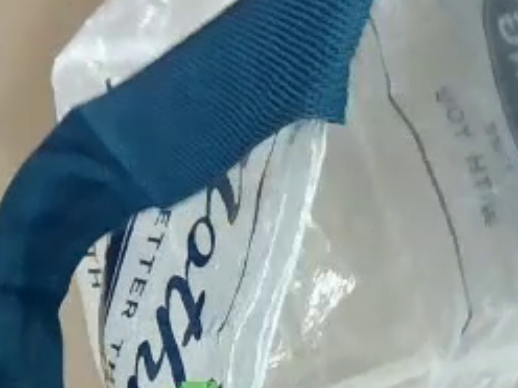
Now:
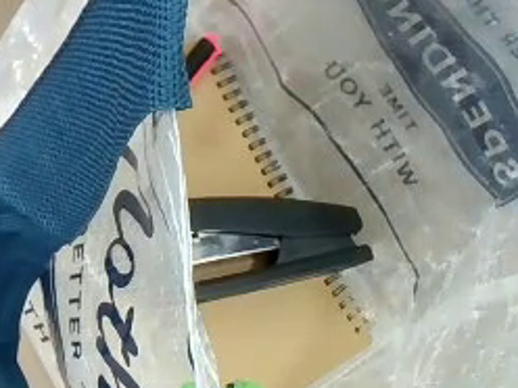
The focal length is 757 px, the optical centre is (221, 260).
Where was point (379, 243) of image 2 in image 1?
[442, 271]
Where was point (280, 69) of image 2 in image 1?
[392, 80]
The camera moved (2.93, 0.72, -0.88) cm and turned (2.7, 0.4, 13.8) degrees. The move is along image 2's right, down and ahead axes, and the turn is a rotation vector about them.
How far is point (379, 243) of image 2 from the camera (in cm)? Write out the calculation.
Match in image 1: (442, 271)
Lens distortion: too large to triangulate
Estimated depth ≈ 40.8 cm
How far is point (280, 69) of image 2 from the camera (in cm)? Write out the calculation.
Match in image 1: (392, 80)
Lens distortion: too large to triangulate
Estimated depth ≈ 39.3 cm
